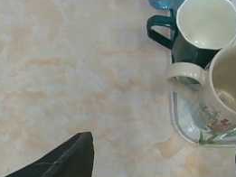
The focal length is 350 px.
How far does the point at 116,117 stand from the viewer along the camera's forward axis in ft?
1.689

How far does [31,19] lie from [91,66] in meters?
0.121

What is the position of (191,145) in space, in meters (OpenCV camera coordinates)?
(0.107, 0.083, 0.504)

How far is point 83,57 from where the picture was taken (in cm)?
54.6

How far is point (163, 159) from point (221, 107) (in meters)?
0.149

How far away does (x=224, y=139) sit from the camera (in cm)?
50.5

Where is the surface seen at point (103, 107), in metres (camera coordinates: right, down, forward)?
(-0.020, 0.028, 0.519)

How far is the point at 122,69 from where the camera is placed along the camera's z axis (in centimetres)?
54.2

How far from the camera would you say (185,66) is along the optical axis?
40.7 cm

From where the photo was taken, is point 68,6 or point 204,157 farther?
point 68,6

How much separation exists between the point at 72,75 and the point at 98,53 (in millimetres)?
52

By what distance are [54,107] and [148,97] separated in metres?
0.136

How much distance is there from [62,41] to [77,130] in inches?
5.60

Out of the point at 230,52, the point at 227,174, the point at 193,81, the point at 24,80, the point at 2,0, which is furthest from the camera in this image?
the point at 2,0

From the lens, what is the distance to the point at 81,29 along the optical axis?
56.3 centimetres

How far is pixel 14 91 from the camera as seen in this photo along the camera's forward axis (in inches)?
20.58

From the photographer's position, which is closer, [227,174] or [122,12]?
[227,174]

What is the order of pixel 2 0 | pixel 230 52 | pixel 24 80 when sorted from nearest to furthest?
pixel 230 52, pixel 24 80, pixel 2 0

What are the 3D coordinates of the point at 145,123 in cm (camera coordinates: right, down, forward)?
(4.0, 5.1, 51.3)

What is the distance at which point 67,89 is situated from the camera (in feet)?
1.730

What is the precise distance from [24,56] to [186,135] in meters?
0.267

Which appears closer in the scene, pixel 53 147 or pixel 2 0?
pixel 53 147

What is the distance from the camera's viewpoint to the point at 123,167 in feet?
1.608
